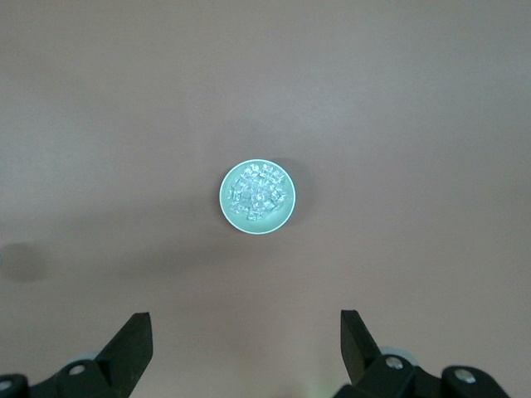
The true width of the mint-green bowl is 13.6 cm.
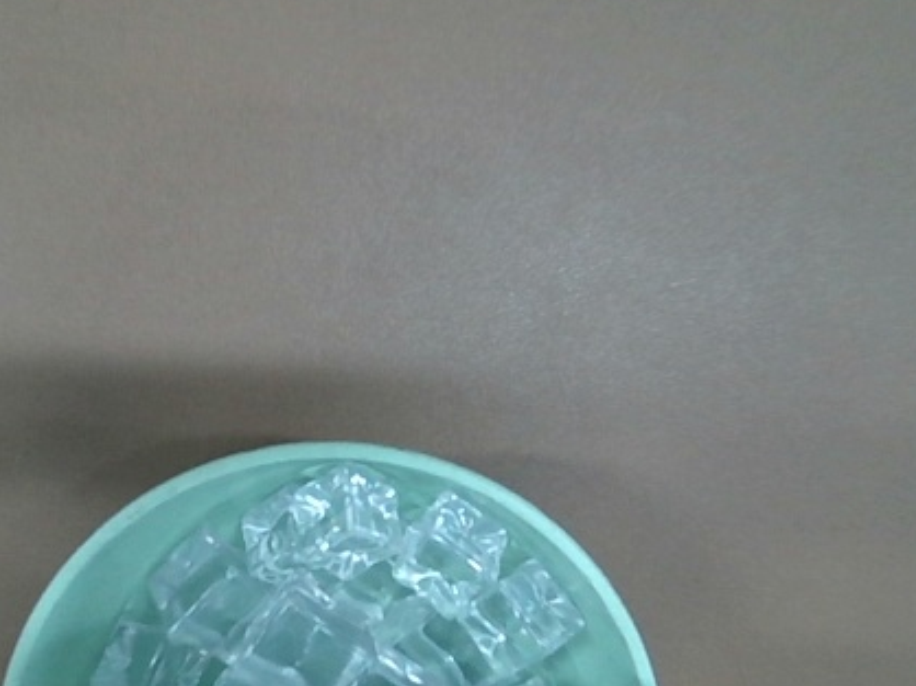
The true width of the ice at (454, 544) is 2.0 cm.
